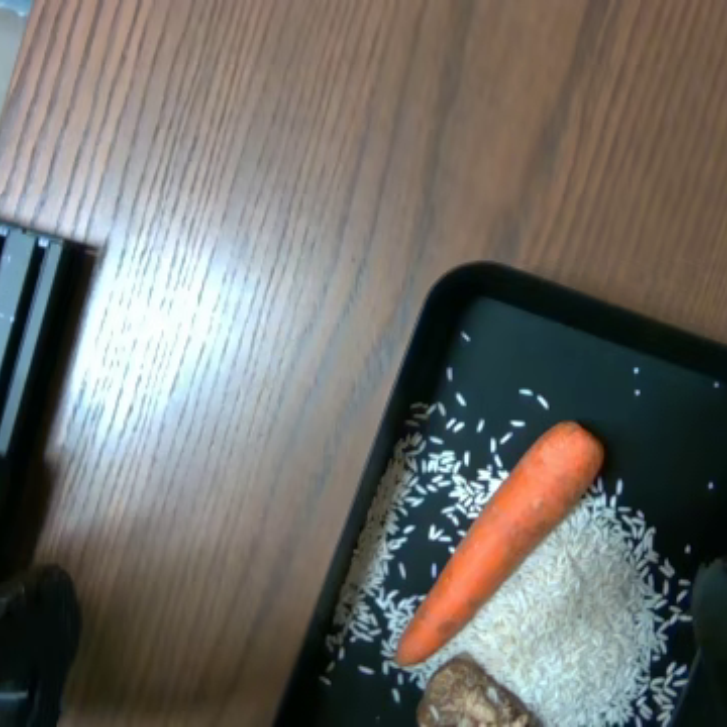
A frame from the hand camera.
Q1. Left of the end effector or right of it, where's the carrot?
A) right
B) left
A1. A

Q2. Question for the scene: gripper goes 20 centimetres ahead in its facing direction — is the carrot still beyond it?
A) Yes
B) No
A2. B

